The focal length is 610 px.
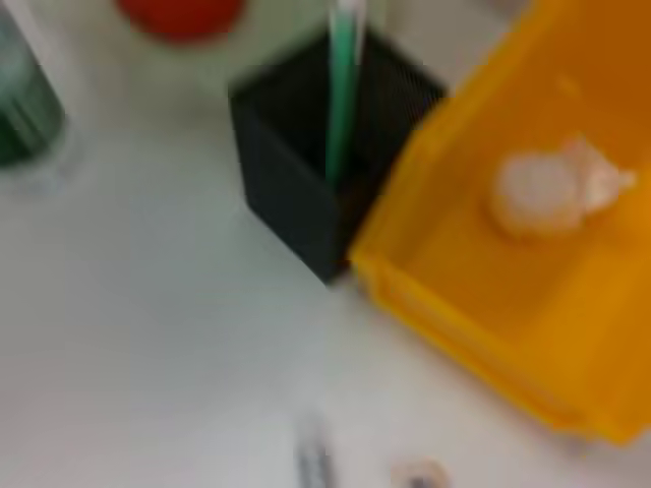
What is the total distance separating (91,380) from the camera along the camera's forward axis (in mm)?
322

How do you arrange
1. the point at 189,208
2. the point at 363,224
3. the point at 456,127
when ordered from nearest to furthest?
the point at 456,127, the point at 363,224, the point at 189,208

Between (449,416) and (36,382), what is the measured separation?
0.214m

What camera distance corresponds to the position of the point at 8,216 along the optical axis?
1.199 ft

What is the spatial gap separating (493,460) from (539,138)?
20.1cm

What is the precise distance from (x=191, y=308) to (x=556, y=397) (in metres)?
0.192

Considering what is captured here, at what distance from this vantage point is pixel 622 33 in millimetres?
360

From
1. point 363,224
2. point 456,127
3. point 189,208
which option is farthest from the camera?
point 189,208

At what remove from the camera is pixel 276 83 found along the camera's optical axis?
29.3 centimetres

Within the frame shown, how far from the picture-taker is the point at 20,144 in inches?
13.02

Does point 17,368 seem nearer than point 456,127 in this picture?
No

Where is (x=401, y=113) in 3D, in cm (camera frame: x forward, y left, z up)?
(30.9, -3.4, 6.6)

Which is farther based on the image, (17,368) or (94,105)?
(94,105)

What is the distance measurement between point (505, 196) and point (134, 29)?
0.261m

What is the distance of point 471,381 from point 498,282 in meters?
0.060

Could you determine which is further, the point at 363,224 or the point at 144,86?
the point at 144,86

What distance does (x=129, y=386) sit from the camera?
1.054ft

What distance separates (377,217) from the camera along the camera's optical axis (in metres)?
0.284

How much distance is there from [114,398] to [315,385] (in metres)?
0.103

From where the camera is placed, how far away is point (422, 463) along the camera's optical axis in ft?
1.015

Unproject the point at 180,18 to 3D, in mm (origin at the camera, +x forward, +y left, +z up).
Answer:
(382, 93, 140)

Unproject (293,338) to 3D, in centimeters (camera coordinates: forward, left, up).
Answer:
(33.6, 2.1, -5.1)

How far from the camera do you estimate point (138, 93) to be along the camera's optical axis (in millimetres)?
412
